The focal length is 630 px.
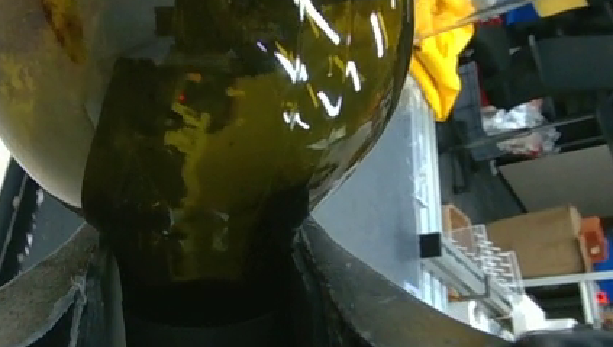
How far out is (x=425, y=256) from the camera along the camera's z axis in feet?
2.533

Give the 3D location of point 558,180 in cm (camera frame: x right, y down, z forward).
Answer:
(163.6, 3.6, 446.8)

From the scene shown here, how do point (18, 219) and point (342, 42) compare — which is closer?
point (342, 42)

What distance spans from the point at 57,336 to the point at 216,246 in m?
0.035

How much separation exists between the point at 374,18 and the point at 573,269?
3589 millimetres

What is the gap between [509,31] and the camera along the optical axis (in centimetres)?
330.8

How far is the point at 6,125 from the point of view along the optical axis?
0.098m

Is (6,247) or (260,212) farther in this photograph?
(6,247)

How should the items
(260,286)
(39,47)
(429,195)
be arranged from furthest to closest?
(429,195)
(260,286)
(39,47)

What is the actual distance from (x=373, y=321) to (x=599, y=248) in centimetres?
386.7

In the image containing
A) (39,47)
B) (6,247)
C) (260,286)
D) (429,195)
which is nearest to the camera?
(39,47)

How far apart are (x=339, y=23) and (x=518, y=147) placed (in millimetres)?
4048

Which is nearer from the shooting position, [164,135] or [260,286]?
[164,135]

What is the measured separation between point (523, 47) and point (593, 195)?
1702 millimetres

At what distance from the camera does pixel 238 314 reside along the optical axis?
0.110 meters

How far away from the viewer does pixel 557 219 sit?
3499 millimetres

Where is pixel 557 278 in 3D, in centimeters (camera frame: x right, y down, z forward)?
(122.5, 51.1, 340.2)

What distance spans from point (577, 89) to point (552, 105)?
489mm

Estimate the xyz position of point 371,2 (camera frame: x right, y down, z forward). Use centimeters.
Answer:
(1.0, -2.6, 9.8)

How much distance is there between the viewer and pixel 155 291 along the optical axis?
10.5cm

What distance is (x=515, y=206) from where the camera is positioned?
4552mm

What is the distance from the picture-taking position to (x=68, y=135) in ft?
0.303

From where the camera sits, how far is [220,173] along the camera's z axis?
94mm
